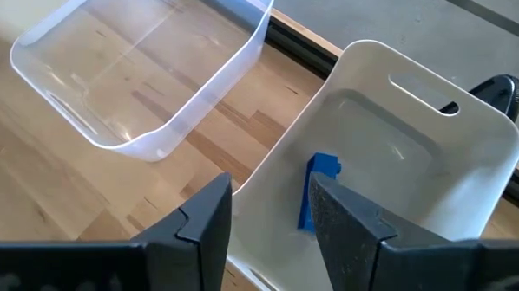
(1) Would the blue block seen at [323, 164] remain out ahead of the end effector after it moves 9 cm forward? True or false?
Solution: True
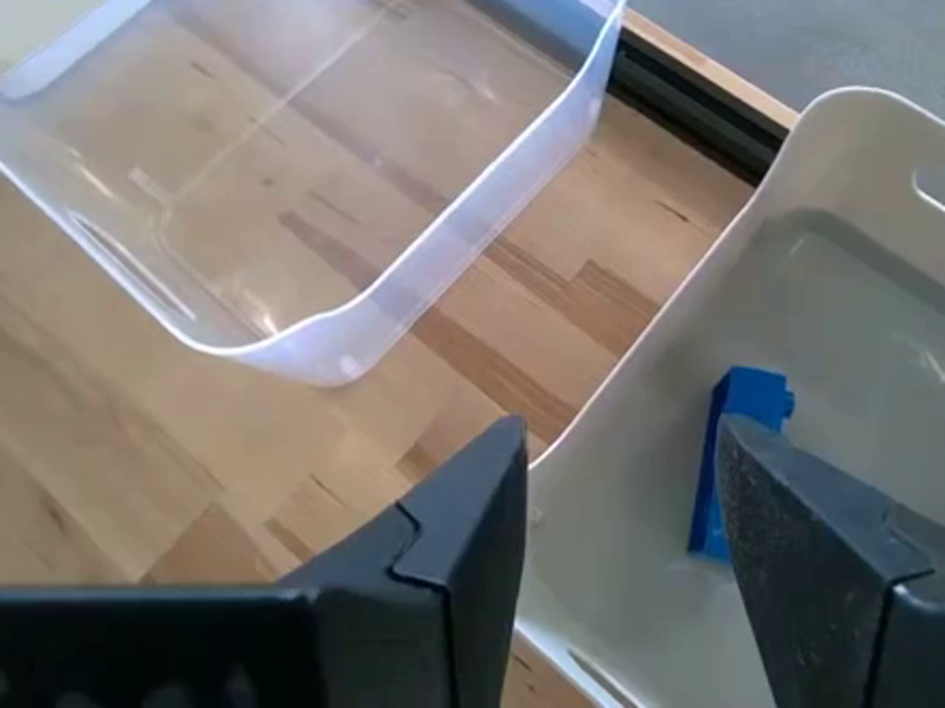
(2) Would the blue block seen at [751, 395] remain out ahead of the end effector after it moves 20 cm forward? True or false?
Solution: False
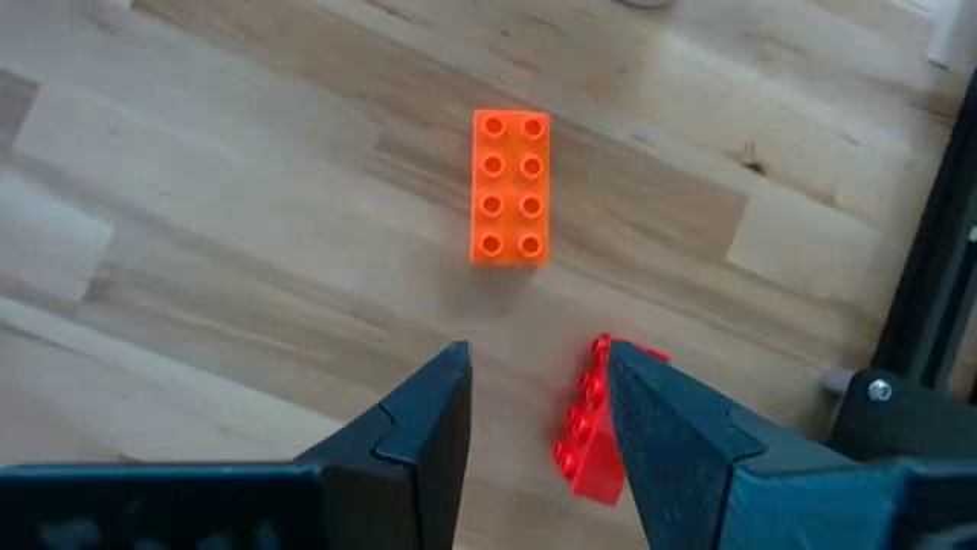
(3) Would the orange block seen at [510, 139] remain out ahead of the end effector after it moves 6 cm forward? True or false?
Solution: True
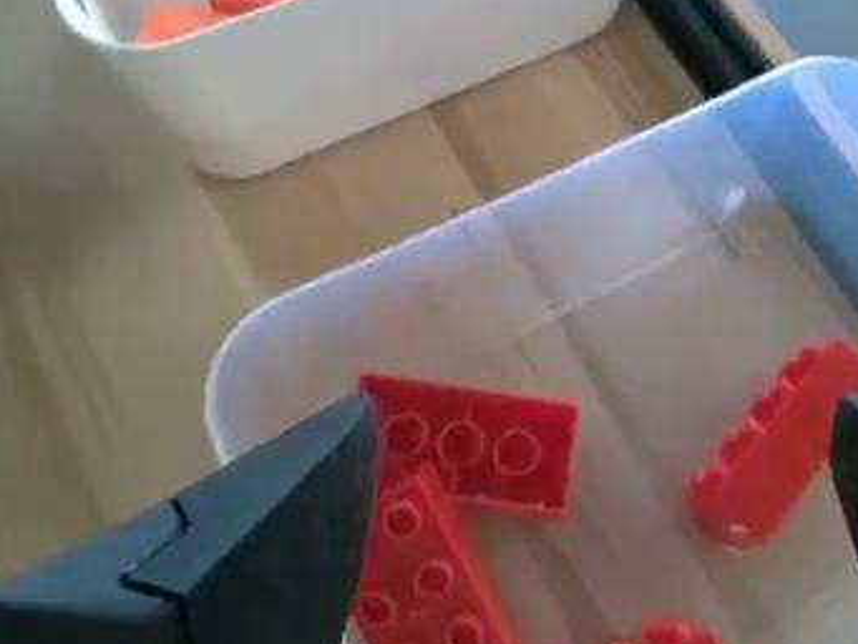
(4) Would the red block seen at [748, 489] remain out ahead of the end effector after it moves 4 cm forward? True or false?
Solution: True
